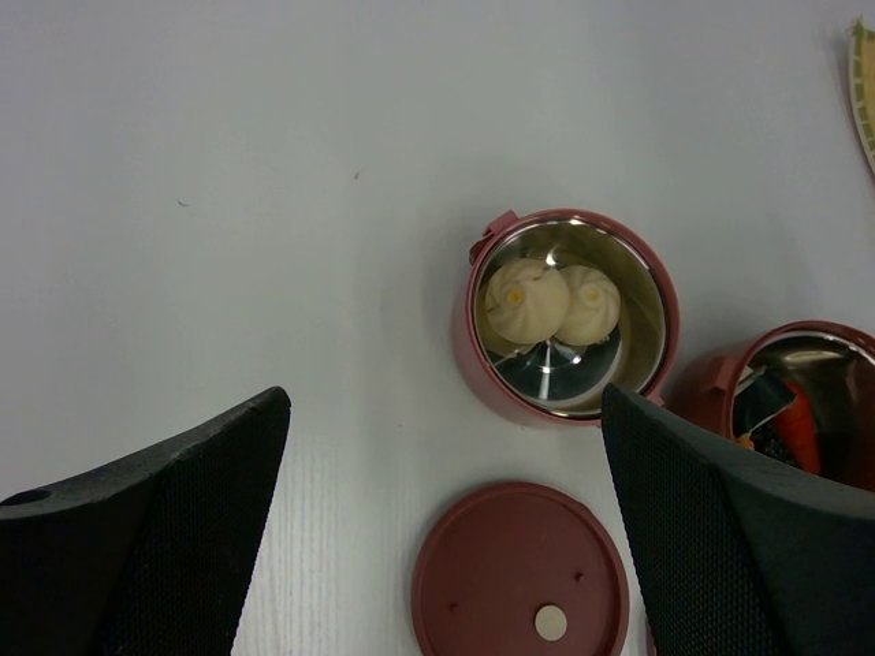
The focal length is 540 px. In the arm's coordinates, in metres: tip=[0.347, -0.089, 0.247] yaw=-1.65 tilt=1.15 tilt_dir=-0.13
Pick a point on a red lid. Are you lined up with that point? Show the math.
Red lid: pixel (517, 554)
Going straight down, the gripper lands at: (403, 445)
Offset right in the picture ≈ 0.079 m
Offset up in the picture ≈ -0.073 m
Picture right, in the arm's axes = (cos(yaw), sin(yaw)) = (cos(-1.65), sin(-1.65)) = (-0.079, -0.997)
Picture up, in the arm's axes = (-sin(yaw), cos(yaw)) = (0.997, -0.079)
Move = offset right × picture right + offset up × picture up = 0.079 × (-0.079, -0.997) + (-0.073) × (0.997, -0.079) = (-0.079, -0.073) m
New position = tip + move = (0.347, -0.089) + (-0.079, -0.073) = (0.268, -0.162) m
Distance to move = √((-0.079)² + (-0.073)²) = 0.108 m
Lined up (within 0.02 m)? 0.108 ≥ 0.02, so no
